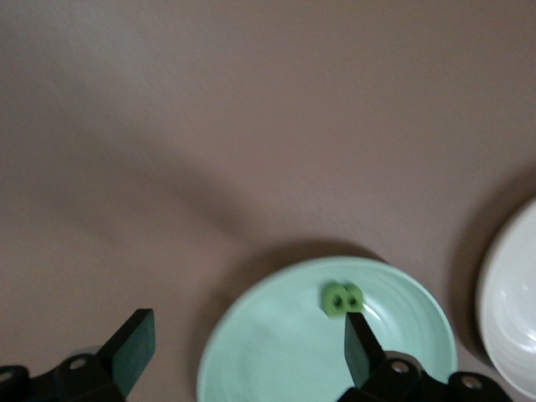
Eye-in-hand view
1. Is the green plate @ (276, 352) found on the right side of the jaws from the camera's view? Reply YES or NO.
YES
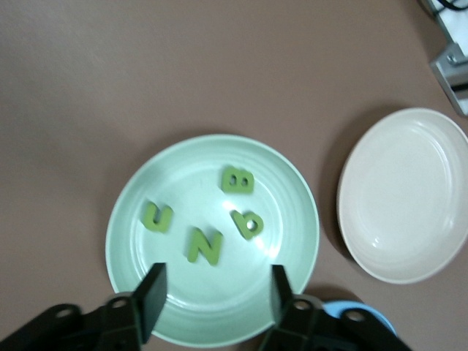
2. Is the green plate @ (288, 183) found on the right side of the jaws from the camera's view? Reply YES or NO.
YES
